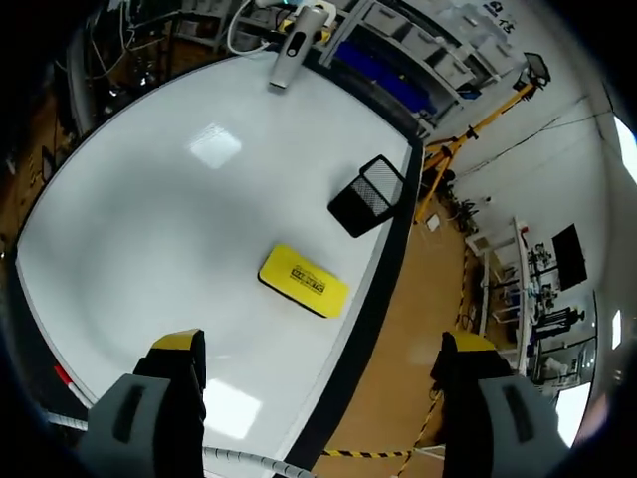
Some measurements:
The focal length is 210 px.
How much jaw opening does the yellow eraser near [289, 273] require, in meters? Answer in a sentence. The yellow eraser near [289, 273] is roughly 0.049 m across.
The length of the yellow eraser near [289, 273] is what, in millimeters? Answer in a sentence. Based on the photo, the length of the yellow eraser near [289, 273] is estimated at 111 mm.
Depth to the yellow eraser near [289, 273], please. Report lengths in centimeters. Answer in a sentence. From where the picture was taken, the yellow eraser near [289, 273] is about 24.4 cm away.
